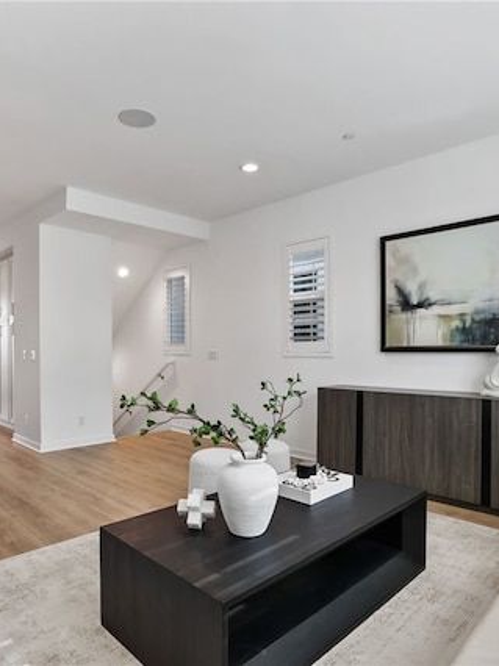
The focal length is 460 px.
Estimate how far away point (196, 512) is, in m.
1.81
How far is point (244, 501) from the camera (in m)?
1.68
